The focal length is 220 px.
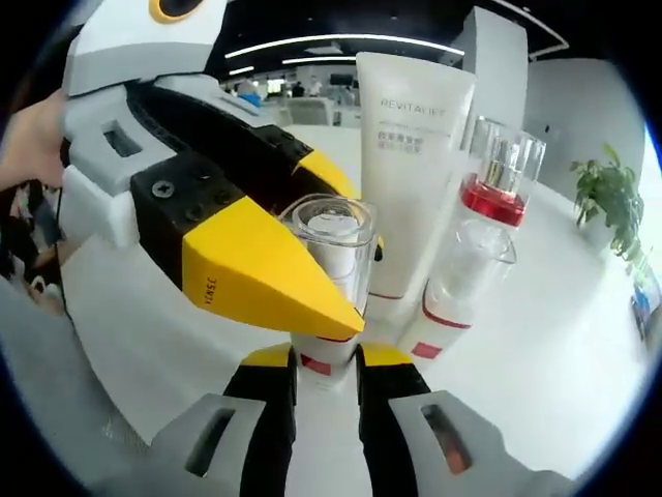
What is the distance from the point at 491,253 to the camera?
6.6 centimetres

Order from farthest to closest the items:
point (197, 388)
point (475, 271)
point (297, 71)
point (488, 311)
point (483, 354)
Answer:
point (297, 71) → point (488, 311) → point (483, 354) → point (197, 388) → point (475, 271)

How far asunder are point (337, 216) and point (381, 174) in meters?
0.055

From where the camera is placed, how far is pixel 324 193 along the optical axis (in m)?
0.076

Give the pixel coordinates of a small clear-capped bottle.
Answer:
(462, 280)

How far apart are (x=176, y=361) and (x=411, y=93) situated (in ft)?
0.797

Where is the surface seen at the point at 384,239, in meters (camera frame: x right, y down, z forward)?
(0.033, -0.005, 0.126)

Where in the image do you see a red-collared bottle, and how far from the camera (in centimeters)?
[501,184], 7.9 centimeters

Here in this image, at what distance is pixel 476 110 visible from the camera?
1.690 m

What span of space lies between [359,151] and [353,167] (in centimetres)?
15.2

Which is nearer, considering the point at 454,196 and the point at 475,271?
the point at 475,271

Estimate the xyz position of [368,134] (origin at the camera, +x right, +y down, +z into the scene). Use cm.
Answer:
(2.0, -5.7, 9.7)

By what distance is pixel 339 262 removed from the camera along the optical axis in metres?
0.060

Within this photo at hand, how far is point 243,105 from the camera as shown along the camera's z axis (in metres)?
0.079

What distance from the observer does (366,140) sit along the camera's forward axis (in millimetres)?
100

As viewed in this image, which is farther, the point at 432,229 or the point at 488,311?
the point at 488,311

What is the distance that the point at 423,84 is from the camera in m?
0.075

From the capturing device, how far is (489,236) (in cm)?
7.0

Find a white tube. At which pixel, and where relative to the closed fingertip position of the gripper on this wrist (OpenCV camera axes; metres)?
(412, 176), offset (0.031, -0.092, -0.027)

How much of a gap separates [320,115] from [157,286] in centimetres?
189.6
